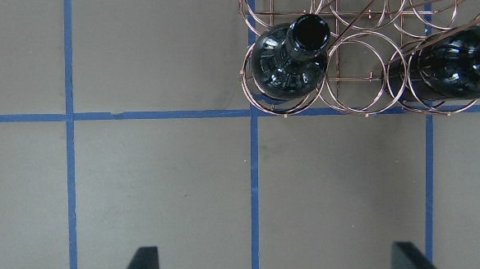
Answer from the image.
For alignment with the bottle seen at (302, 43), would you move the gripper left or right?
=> Should be right.
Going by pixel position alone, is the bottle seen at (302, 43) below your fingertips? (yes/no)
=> No.
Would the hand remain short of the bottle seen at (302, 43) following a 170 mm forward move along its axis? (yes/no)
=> no
